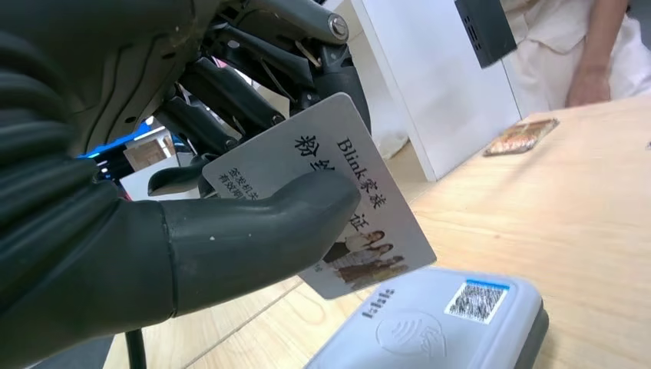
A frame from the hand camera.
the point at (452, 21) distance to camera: 0.396 m
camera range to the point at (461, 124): 0.403 m
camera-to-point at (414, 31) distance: 0.371 m
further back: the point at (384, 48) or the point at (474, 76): the point at (474, 76)
